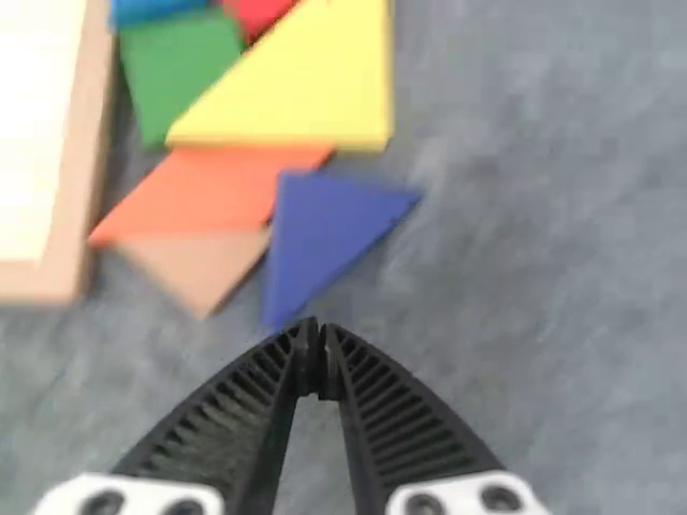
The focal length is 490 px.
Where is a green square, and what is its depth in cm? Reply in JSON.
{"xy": [175, 58], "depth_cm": 14.9}
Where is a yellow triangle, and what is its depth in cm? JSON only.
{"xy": [311, 85], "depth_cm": 15.2}
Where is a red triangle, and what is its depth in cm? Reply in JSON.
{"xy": [204, 190], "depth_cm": 14.5}
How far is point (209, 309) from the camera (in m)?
0.139
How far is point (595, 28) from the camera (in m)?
0.180
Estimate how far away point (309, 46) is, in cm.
15.4
